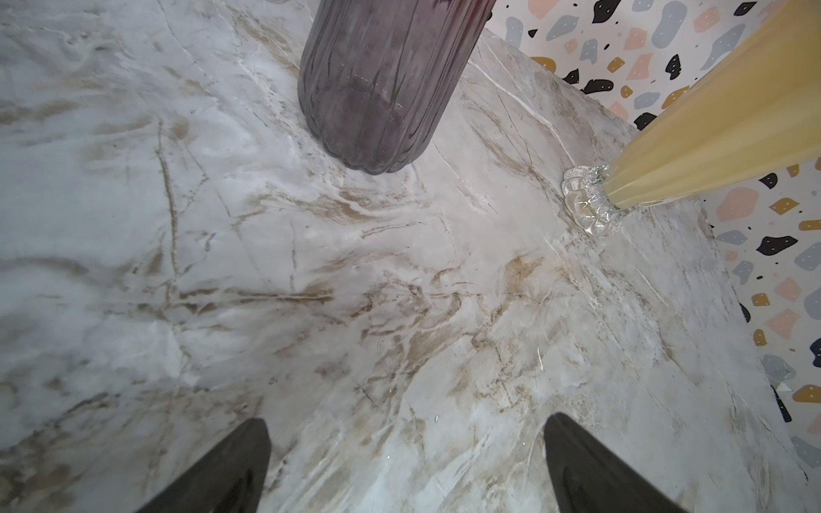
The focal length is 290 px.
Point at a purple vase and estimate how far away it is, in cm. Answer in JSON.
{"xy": [386, 54], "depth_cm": 15.6}
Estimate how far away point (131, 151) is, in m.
0.159
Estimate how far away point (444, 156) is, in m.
0.266
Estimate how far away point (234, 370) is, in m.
0.149
